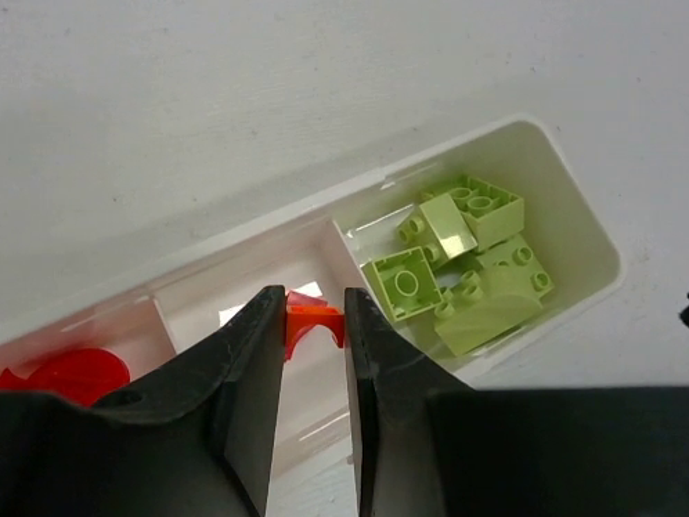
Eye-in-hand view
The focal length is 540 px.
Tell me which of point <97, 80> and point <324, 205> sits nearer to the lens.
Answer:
point <324, 205>
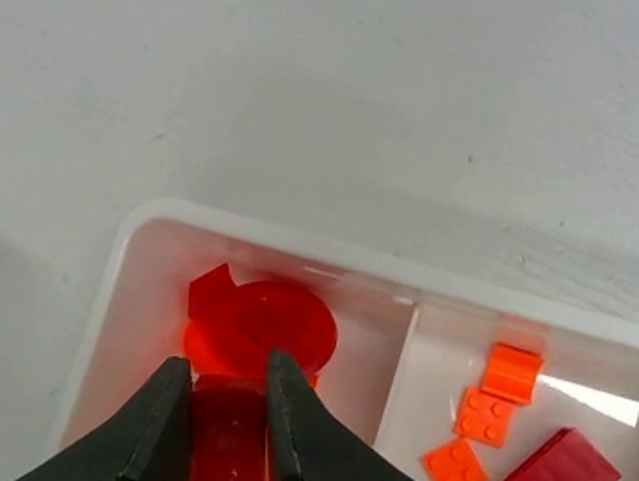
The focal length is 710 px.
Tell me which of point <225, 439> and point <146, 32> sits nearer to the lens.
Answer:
point <225, 439>
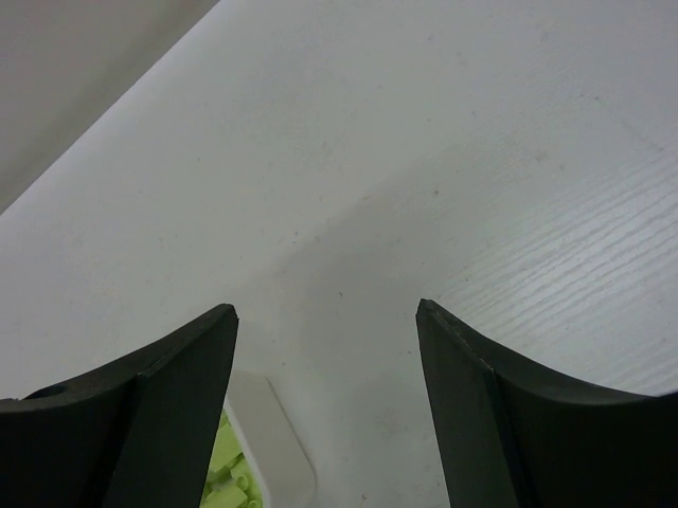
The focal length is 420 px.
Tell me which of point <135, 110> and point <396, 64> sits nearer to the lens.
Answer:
point <396, 64>
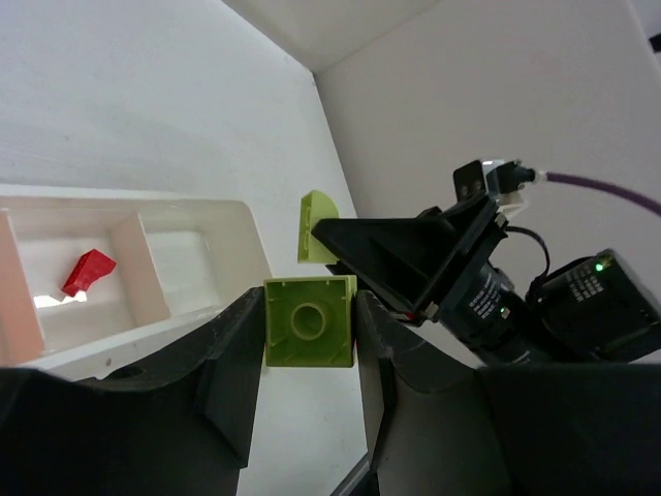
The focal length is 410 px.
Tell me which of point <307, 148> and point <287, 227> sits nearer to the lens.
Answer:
point <287, 227>
